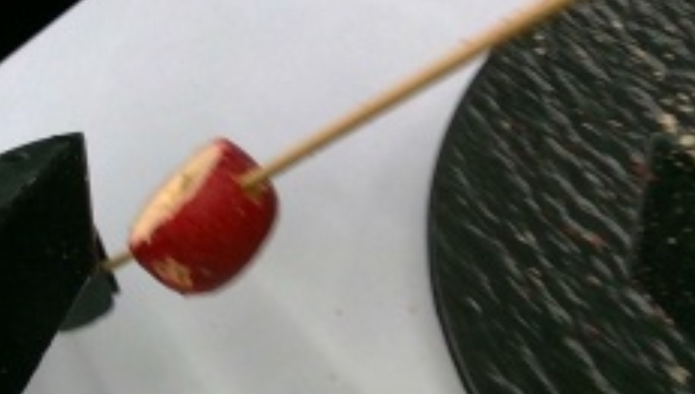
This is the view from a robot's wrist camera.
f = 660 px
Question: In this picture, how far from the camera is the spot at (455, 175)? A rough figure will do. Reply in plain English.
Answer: By my estimate, the spot at (455, 175) is 7 in from the camera.

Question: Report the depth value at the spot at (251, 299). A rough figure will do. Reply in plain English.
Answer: Looking through the camera, the spot at (251, 299) is about 9 in away.

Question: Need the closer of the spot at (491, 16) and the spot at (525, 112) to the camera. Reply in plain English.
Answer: From the camera's viewpoint, the closer of the spot at (491, 16) and the spot at (525, 112) is the spot at (525, 112).

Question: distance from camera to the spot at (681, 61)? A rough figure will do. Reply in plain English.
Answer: The photo places the spot at (681, 61) at a depth of 8 in.

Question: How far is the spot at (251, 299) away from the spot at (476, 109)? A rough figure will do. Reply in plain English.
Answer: The distance of the spot at (251, 299) from the spot at (476, 109) is about 4 in.

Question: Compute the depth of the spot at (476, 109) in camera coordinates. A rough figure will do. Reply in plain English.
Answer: The spot at (476, 109) is at a depth of 8 in.

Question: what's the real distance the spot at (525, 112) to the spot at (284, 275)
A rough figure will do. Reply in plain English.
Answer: The distance of the spot at (525, 112) from the spot at (284, 275) is about 4 in.

